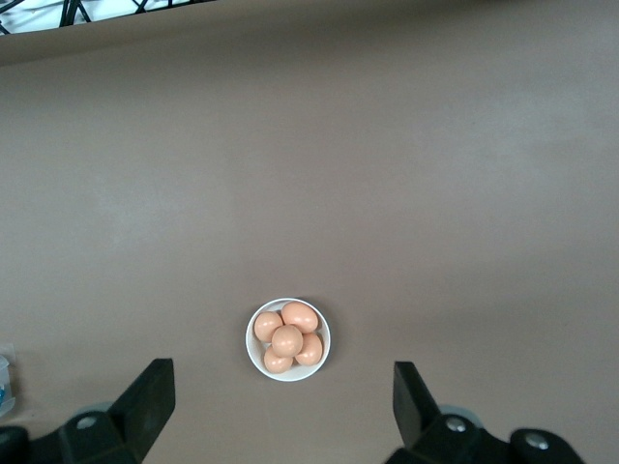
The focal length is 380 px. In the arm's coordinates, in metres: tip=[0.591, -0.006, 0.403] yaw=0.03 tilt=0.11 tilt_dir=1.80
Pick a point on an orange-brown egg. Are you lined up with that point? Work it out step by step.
Orange-brown egg: pixel (310, 353)
Where the gripper would land: (308, 271)
Gap right in the picture ≈ 0.004 m
Gap up in the picture ≈ -0.108 m
Picture right, in the arm's axes = (cos(yaw), sin(yaw)) = (cos(0.03), sin(0.03)) = (1.000, 0.030)
Picture up, in the arm's axes = (-sin(yaw), cos(yaw)) = (-0.030, 1.000)
Move = gap right × picture right + gap up × picture up = 0.004 × (1.000, 0.030) + (-0.108) × (-0.030, 1.000) = (0.007, -0.108) m
Goal = tip + move = (0.591, -0.006) + (0.007, -0.108) = (0.598, -0.114) m
Distance to move = √(0.007² + (-0.108)²) = 0.108 m
Lined up (within 0.02 m)? 0.108 ≥ 0.02, so no
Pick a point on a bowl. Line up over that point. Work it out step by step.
Bowl: pixel (256, 347)
Where the gripper would land: (308, 271)
Gap right in the picture ≈ -0.075 m
Gap up in the picture ≈ -0.105 m
Picture right, in the arm's axes = (cos(yaw), sin(yaw)) = (cos(0.03), sin(0.03)) = (1.000, 0.030)
Picture up, in the arm's axes = (-sin(yaw), cos(yaw)) = (-0.030, 1.000)
Move = gap right × picture right + gap up × picture up = -0.075 × (1.000, 0.030) + (-0.105) × (-0.030, 1.000) = (-0.072, -0.107) m
Goal = tip + move = (0.591, -0.006) + (-0.072, -0.107) = (0.519, -0.113) m
Distance to move = √((-0.072)² + (-0.107)²) = 0.129 m
Lined up before the move (within 0.02 m)? 0.129 ≥ 0.02, so no
